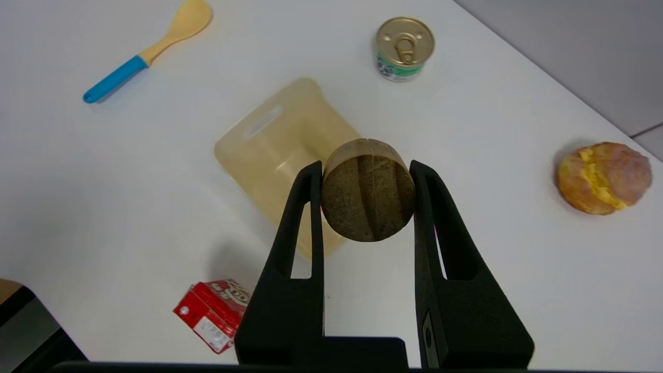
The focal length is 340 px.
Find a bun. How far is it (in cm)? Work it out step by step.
Position in the image: (604, 177)
Edges: (595, 144), (612, 213)
Size in the image = sqrt((612 - 595)^2 + (213 - 144)^2) = 71 px
Actual size ≈ 7.4 cm
Distance from the camera = focal length * actual size / size in the image = 340 * 7.4 / 71 = 35.4 cm
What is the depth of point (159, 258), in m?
0.341
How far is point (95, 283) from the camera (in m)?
0.333
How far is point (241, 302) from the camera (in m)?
0.291
